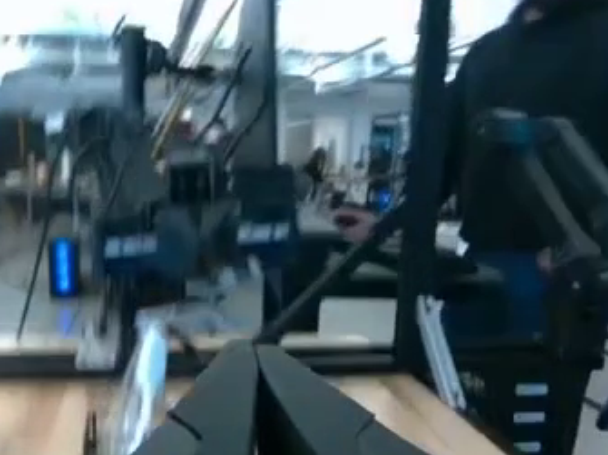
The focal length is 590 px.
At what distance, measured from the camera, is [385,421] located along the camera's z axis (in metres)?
0.748

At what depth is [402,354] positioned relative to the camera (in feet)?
3.014

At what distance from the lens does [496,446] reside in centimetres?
70.8

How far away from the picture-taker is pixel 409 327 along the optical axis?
902 mm

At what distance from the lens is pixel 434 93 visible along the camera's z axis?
0.795 metres

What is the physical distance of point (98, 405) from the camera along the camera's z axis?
0.715 m

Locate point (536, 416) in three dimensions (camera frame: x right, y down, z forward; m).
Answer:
(0.363, 0.302, 0.991)

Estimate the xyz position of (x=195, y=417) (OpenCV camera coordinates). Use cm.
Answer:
(-1.4, 2.4, 7.1)

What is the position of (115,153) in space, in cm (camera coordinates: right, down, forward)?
(-24.4, -9.7, 73.5)

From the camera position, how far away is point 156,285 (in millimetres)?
549

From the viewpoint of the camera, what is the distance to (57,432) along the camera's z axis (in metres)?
0.632

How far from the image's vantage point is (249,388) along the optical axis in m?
0.083

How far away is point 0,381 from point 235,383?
81.1 centimetres

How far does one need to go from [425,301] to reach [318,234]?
1.301ft

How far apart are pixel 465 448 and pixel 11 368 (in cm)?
61.9

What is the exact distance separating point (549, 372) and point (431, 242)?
0.331m
